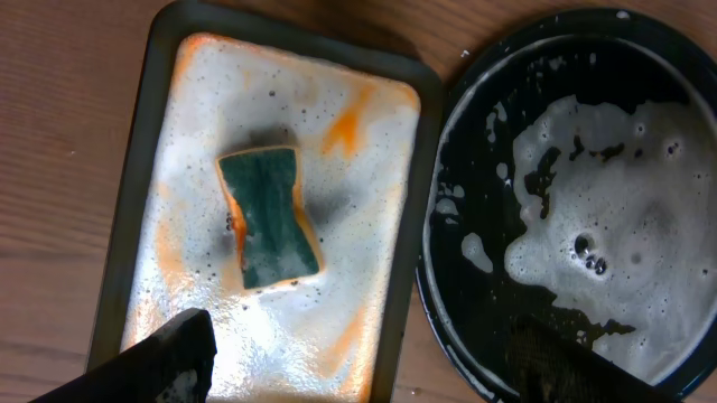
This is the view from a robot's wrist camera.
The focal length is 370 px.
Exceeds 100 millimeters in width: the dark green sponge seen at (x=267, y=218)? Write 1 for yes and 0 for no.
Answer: 0
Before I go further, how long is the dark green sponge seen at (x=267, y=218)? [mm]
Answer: 87 millimeters or so.
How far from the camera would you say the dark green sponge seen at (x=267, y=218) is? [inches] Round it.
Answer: Looks like 9 inches.
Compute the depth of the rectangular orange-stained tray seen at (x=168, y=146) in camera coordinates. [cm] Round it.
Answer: The depth is 24 centimeters.
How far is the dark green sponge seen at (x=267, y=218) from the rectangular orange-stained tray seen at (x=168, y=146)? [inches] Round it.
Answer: Around 3 inches, point to point.
